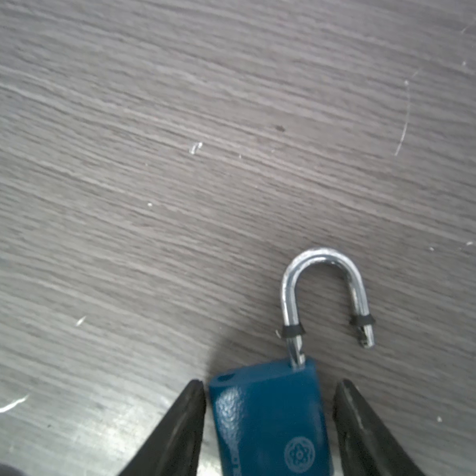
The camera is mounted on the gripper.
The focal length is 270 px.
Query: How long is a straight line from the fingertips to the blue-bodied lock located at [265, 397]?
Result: about 1.0 centimeters
